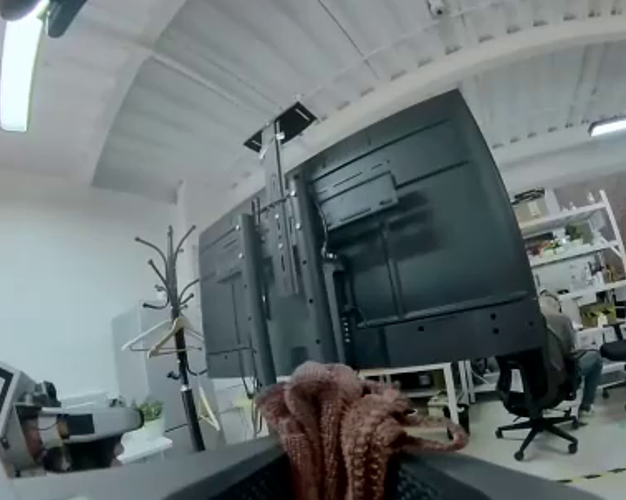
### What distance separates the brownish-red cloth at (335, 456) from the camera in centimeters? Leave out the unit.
6.9

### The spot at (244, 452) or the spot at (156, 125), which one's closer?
spot at (244, 452)

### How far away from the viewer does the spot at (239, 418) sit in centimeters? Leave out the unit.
181.1

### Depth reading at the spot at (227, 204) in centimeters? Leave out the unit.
293.8

